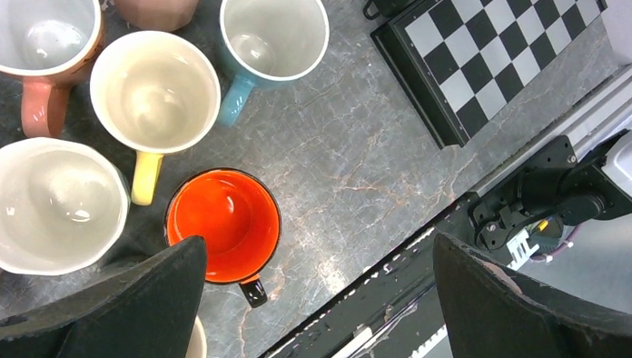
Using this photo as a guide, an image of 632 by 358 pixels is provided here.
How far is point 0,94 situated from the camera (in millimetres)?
315

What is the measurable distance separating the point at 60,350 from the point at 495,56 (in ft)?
1.615

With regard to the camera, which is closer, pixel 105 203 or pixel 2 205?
pixel 2 205

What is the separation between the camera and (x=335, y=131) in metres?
0.421

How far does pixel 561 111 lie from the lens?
1.803 feet

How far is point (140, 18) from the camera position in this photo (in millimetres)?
298

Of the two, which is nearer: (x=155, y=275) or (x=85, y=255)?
(x=155, y=275)

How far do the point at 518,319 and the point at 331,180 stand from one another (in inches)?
13.45

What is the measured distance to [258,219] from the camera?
33.4 cm

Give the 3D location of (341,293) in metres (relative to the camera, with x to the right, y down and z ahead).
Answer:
(0.029, 0.127, 0.433)

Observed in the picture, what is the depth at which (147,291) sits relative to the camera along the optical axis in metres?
0.098

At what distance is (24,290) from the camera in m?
0.321

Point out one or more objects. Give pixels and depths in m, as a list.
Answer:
- yellow handle [146, 177]: 0.267 m
- light blue handle [236, 100]: 0.296 m

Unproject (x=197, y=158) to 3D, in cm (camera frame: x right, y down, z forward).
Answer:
(-11.1, -1.9, 37.0)

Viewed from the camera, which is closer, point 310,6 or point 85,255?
point 85,255

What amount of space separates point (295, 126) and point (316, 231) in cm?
11.1

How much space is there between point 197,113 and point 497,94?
0.338 metres

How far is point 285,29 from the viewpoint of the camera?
13.50 inches
